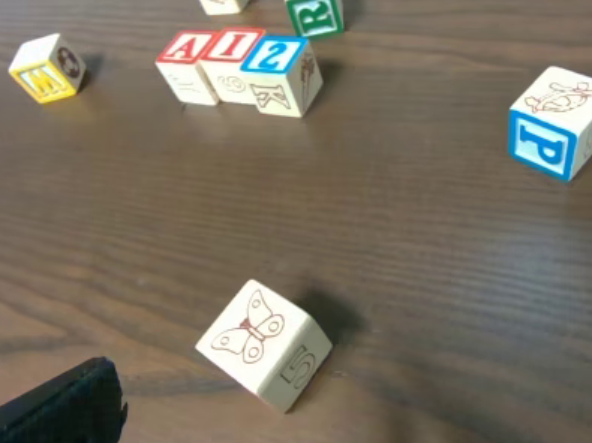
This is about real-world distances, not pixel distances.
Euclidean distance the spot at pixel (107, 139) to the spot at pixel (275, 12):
140 mm.
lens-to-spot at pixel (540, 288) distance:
170 mm.
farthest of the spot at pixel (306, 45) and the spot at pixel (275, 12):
The spot at pixel (275, 12).
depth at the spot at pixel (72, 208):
280 mm.
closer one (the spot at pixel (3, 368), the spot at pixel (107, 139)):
The spot at pixel (3, 368).
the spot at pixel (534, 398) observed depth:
150 mm.
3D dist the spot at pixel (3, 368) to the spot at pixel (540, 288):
229 mm.
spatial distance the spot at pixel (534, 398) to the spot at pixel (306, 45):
193 mm.
